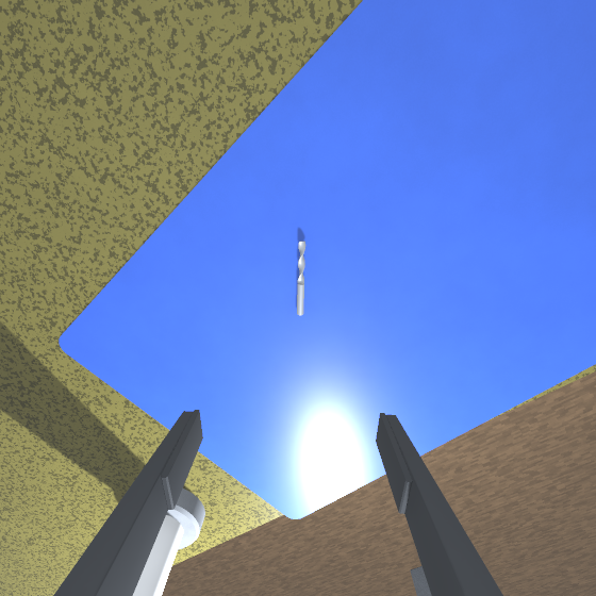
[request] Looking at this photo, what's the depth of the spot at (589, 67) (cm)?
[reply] 15.7 cm
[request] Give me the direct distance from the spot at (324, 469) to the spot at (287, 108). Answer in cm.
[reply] 32.9 cm
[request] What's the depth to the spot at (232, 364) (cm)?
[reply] 24.0 cm
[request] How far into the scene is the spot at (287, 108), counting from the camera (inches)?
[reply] 6.6 in
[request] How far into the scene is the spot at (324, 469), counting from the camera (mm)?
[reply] 286 mm
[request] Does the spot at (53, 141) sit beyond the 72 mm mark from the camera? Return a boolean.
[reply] true
